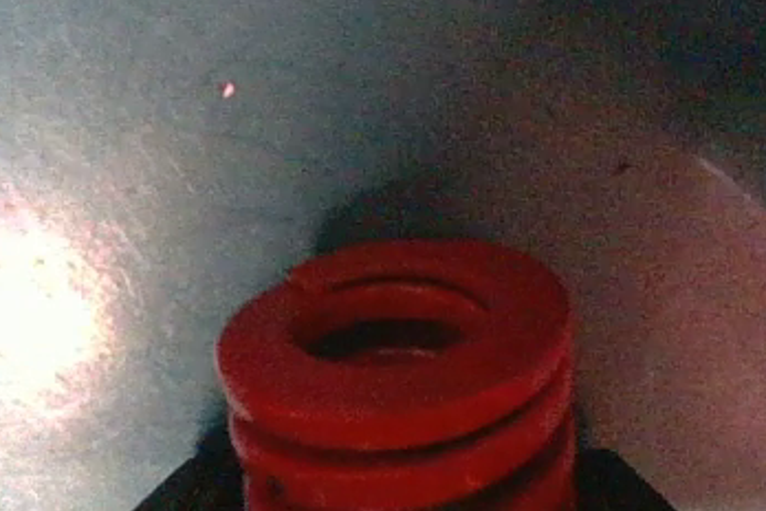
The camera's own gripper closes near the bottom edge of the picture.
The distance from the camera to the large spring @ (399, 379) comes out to 2.8 inches.
